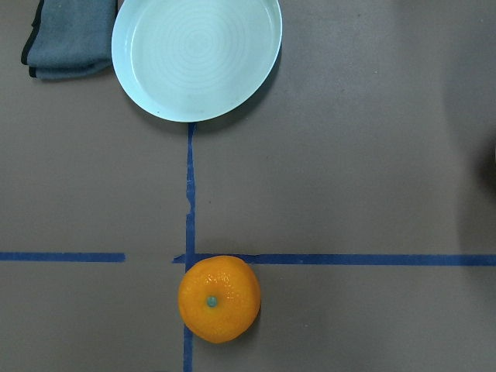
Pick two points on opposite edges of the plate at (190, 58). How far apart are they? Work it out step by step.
True size ≈ 17.8 cm
Edges: (112, 61), (275, 61)
Apparent size = 275 − 112 = 163 px
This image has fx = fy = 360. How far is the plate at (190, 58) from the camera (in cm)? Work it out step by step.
Distance = focal length × true size ÷ apparent size = 360 × 17.8 ÷ 163 = 39.3 cm
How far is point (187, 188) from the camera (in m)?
0.38
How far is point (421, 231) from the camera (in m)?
0.33
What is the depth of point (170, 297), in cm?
36.4
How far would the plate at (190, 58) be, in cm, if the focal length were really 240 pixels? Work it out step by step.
Distance = focal length × true size ÷ apparent size = 240 × 17.8 ÷ 163 = 26.2 cm
